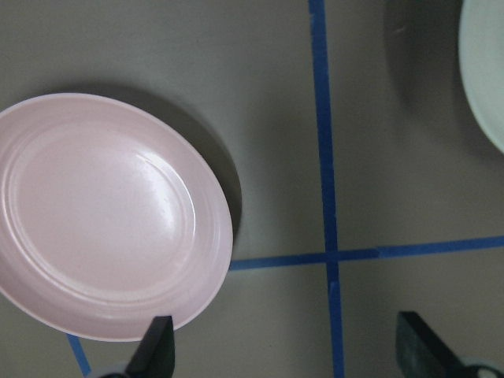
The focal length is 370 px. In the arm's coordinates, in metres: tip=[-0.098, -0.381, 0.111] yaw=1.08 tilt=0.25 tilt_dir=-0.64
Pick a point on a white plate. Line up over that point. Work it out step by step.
White plate: pixel (482, 17)
Going straight down, the gripper lands at: (276, 205)
Gap right in the picture ≈ 0.121 m
Gap up in the picture ≈ 0.128 m
Picture right, in the arm's axes = (cos(yaw), sin(yaw)) = (cos(1.08), sin(1.08)) = (0.471, 0.882)
Picture up, in the arm's axes = (-sin(yaw), cos(yaw)) = (-0.882, 0.471)
Move = gap right × picture right + gap up × picture up = 0.121 × (0.471, 0.882) + 0.128 × (-0.882, 0.471) = (-0.056, 0.167) m
Target = tip + move = (-0.098, -0.381) + (-0.056, 0.167) = (-0.154, -0.214) m
Distance to move = √((-0.056)² + 0.167²) = 0.176 m
Lined up to begin with (within 0.02 m)? 0.176 ≥ 0.02, so no
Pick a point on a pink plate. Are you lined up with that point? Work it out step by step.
Pink plate: pixel (116, 232)
Going straight down, the gripper lands at: (276, 205)
Gap right in the picture ≈ -0.128 m
Gap up in the picture ≈ -0.022 m
Picture right, in the arm's axes = (cos(yaw), sin(yaw)) = (cos(1.08), sin(1.08)) = (0.471, 0.882)
Picture up, in the arm's axes = (-sin(yaw), cos(yaw)) = (-0.882, 0.471)
Move = gap right × picture right + gap up × picture up = -0.128 × (0.471, 0.882) + (-0.022) × (-0.882, 0.471) = (-0.041, -0.123) m
Target = tip + move = (-0.098, -0.381) + (-0.041, -0.123) = (-0.139, -0.504) m
Distance to move = √((-0.041)² + (-0.123)²) = 0.130 m
Lined up (within 0.02 m)? 0.130 ≥ 0.02, so no
